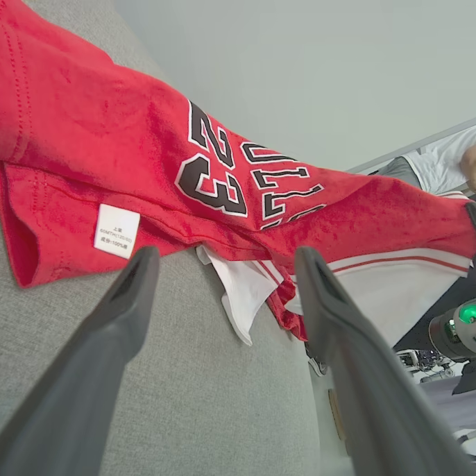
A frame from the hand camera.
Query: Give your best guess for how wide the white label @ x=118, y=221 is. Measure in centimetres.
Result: 2.4 cm.
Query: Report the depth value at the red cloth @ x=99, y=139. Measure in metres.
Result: 0.191 m.
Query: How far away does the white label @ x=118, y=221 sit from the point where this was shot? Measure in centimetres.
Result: 20.5 cm.
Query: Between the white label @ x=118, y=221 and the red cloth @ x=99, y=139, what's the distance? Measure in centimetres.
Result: 4.8 cm.
